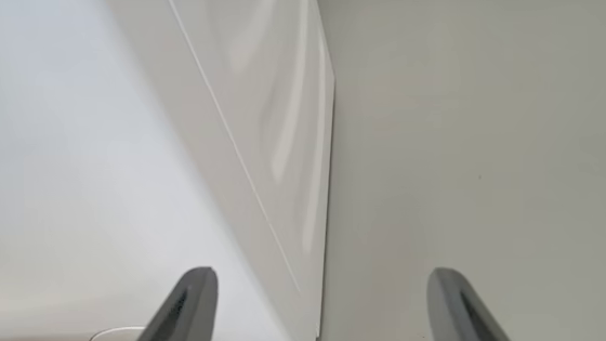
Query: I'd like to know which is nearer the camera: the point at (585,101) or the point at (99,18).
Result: The point at (99,18) is closest.
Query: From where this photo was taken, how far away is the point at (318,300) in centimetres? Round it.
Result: Close to 49 cm.
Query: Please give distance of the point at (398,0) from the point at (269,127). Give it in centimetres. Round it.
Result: It comes to 59 cm.
